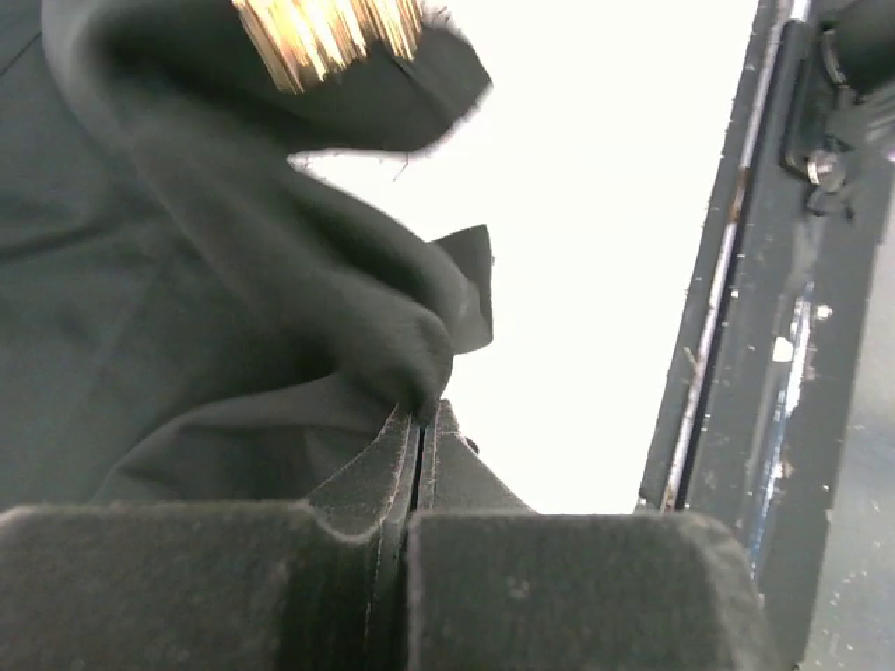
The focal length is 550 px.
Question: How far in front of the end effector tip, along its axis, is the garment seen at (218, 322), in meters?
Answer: 0.076

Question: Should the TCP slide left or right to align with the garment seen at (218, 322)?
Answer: left

